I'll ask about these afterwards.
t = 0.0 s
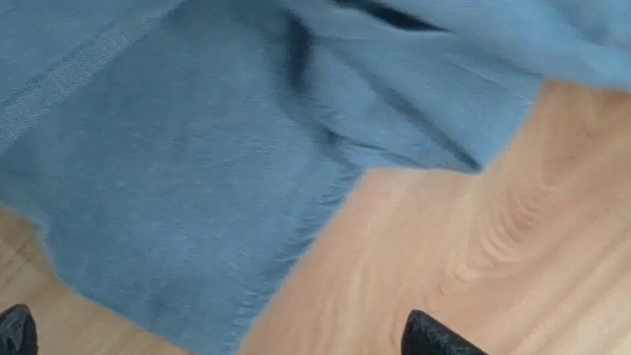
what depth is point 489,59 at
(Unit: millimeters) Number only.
221
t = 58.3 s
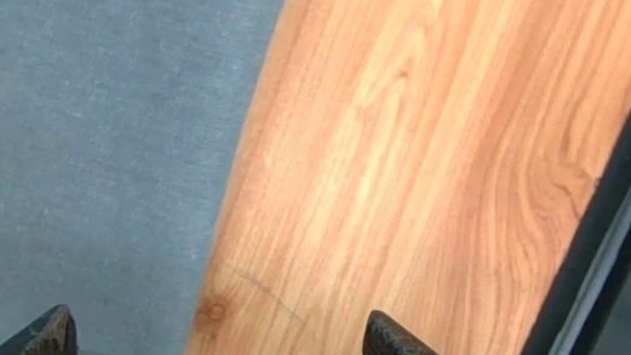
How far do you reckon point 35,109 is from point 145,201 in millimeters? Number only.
44
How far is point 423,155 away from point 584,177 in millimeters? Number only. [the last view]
59
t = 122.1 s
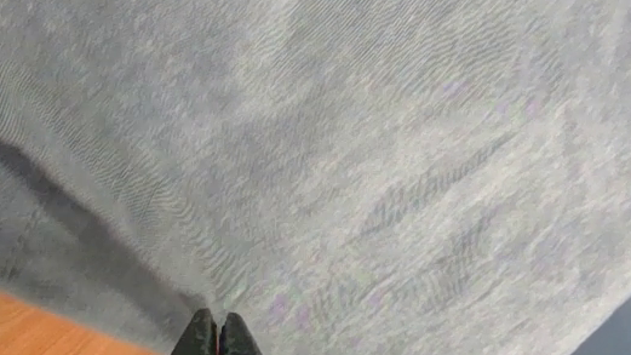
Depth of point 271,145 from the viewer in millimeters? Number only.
171
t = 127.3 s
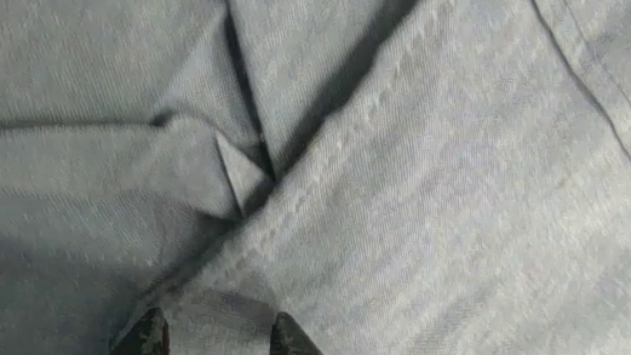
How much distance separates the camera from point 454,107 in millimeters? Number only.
154
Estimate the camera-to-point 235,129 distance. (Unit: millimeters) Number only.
132
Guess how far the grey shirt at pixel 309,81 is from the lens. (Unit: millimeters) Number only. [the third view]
169
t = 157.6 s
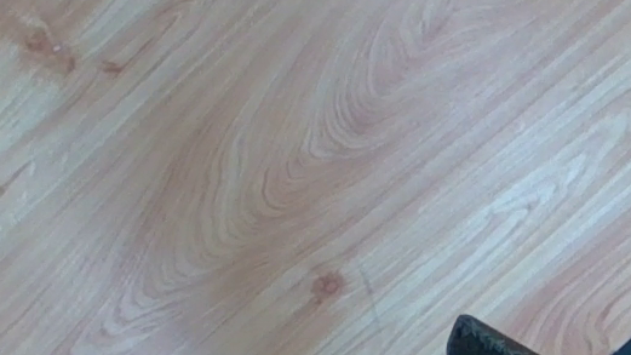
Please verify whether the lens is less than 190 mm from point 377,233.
Nope
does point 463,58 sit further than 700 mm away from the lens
Nope
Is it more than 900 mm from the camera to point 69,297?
Nope
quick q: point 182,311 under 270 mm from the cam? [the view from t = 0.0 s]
Yep
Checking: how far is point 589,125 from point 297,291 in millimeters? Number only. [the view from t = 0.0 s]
109
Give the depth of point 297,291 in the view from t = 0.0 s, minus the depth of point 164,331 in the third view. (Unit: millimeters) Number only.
45
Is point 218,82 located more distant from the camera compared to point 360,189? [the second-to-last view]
Nope
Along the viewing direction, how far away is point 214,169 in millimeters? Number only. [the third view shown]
165
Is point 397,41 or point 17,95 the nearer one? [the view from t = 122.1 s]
point 17,95
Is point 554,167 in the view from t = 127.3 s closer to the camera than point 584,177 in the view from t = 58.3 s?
Yep
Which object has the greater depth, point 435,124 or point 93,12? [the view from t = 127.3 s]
point 435,124
